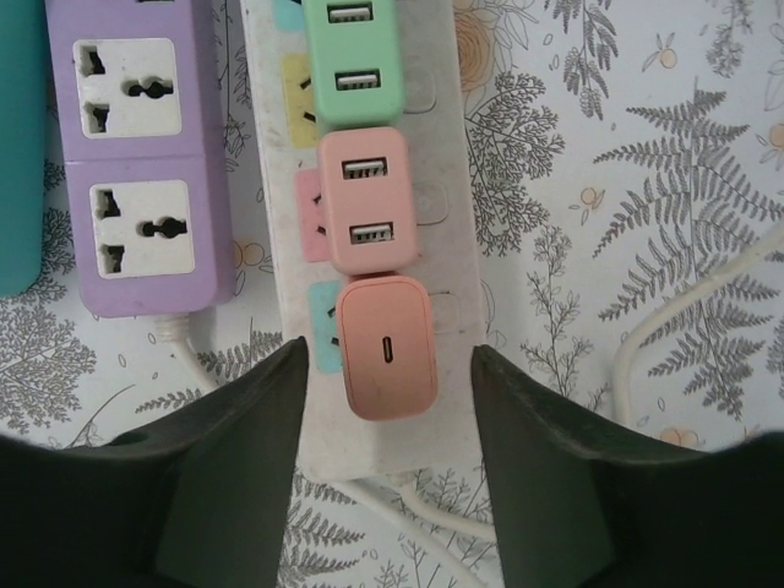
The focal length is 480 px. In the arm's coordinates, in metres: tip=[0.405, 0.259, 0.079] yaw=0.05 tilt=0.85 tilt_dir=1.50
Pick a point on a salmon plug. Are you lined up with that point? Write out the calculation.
Salmon plug: pixel (388, 347)
Going straight down, the gripper lands at: (388, 353)
Offset right in the image ≈ -0.001 m
Offset up in the image ≈ 0.003 m
Image right, in the arm's axes = (cos(yaw), sin(yaw)) = (cos(0.05), sin(0.05)) = (0.999, 0.050)
Image up, in the arm's axes = (-sin(yaw), cos(yaw)) = (-0.050, 0.999)
Move = offset right × image right + offset up × image up = -0.001 × (0.999, 0.050) + 0.003 × (-0.050, 0.999) = (-0.001, 0.003) m
New position = tip + move = (0.405, 0.259) + (-0.001, 0.003) = (0.404, 0.262) m
Distance to move = √((-0.001)² + 0.003²) = 0.003 m
Lined up (within 0.02 m)? 0.003 < 0.02, so yes
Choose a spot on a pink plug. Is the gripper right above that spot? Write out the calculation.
Pink plug: pixel (361, 201)
Going straight down, the gripper lands at: (388, 353)
Offset right in the image ≈ -0.010 m
Offset up in the image ≈ 0.045 m
Image right, in the arm's axes = (cos(yaw), sin(yaw)) = (cos(0.05), sin(0.05)) = (0.999, 0.050)
Image up, in the arm's axes = (-sin(yaw), cos(yaw)) = (-0.050, 0.999)
Move = offset right × image right + offset up × image up = -0.010 × (0.999, 0.050) + 0.045 × (-0.050, 0.999) = (-0.012, 0.044) m
New position = tip + move = (0.405, 0.259) + (-0.012, 0.044) = (0.393, 0.303) m
Distance to move = √((-0.012)² + 0.044²) = 0.046 m
Lined up (within 0.02 m)? 0.046 ≥ 0.02, so no
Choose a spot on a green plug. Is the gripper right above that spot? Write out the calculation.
Green plug: pixel (352, 55)
Going straight down, the gripper lands at: (388, 353)
Offset right in the image ≈ -0.013 m
Offset up in the image ≈ 0.085 m
Image right, in the arm's axes = (cos(yaw), sin(yaw)) = (cos(0.05), sin(0.05)) = (0.999, 0.050)
Image up, in the arm's axes = (-sin(yaw), cos(yaw)) = (-0.050, 0.999)
Move = offset right × image right + offset up × image up = -0.013 × (0.999, 0.050) + 0.085 × (-0.050, 0.999) = (-0.017, 0.084) m
New position = tip + move = (0.405, 0.259) + (-0.017, 0.084) = (0.388, 0.343) m
Distance to move = √((-0.017)² + 0.084²) = 0.086 m
Lined up (within 0.02 m)? 0.086 ≥ 0.02, so no
